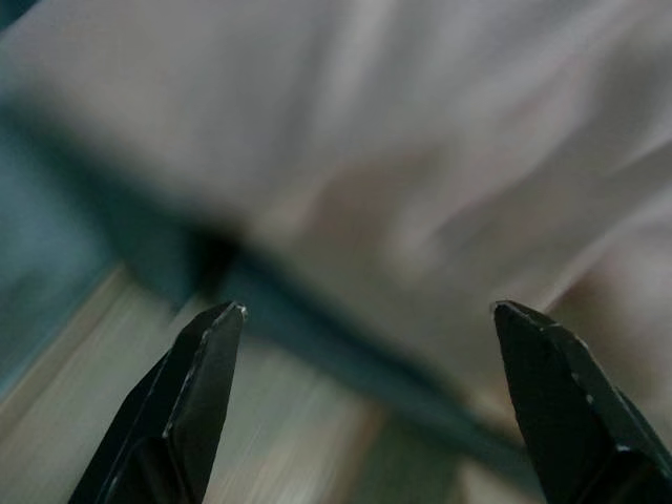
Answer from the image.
- The spot at pixel (165, 401) is how far from the camera (cm)?
= 7.1
- How far does the spot at pixel (644, 456) lie from the point of view of this shot (cm)?
= 6.3
- Give the depth of the spot at pixel (338, 440) relative to the camera. [cm]
= 56.4
